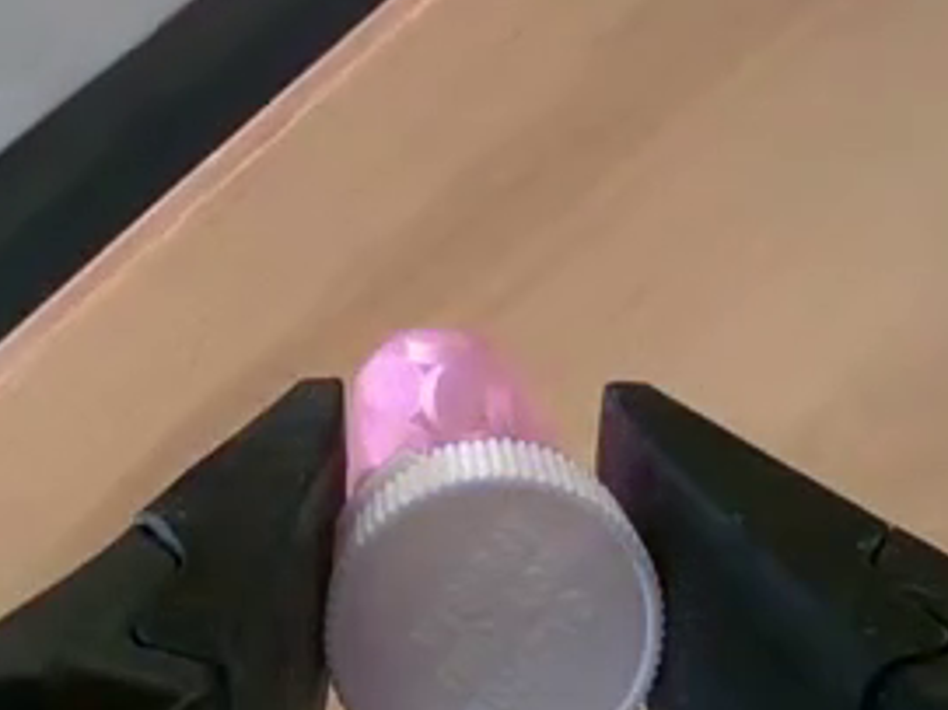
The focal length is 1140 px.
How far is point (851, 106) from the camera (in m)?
0.237
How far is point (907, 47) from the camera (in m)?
0.239
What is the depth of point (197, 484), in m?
0.081
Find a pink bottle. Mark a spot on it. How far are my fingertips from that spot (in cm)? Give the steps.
Where the fingertips would meet: at (493, 438), depth ≈ 11.0 cm
Pink bottle: at (453, 582), depth ≈ 8.3 cm
Forward = object depth - fingertip depth = 8.3 - 11.0 = -2.7 cm
Right of the fingertips ≈ -0.5 cm
Down from the fingertips ≈ 0.6 cm
Total distance = √(forward² + right² + down²) = √((-2.7)² + (-0.5)² + 0.6²) = 2.8 cm
